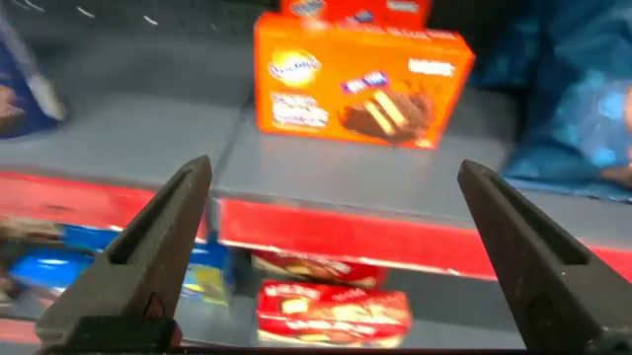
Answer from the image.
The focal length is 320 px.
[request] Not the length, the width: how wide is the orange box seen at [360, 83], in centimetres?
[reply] 10.8 centimeters
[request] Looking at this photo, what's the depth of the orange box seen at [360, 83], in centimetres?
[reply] 28.7 centimeters
